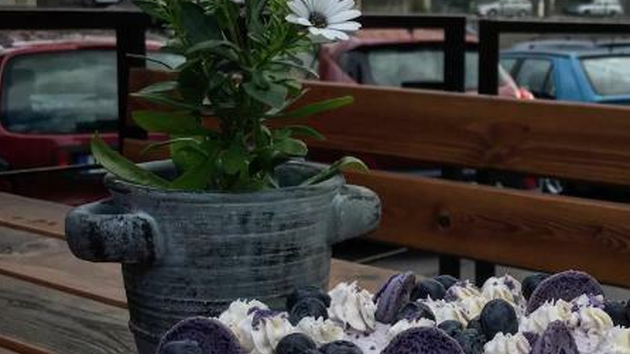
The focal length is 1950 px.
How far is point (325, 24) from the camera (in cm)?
113.6
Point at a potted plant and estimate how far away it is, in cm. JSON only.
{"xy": [218, 81], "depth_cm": 113.8}
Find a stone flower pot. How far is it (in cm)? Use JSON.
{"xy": [216, 244], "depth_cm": 113.6}
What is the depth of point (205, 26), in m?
1.136
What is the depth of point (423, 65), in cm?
152.1
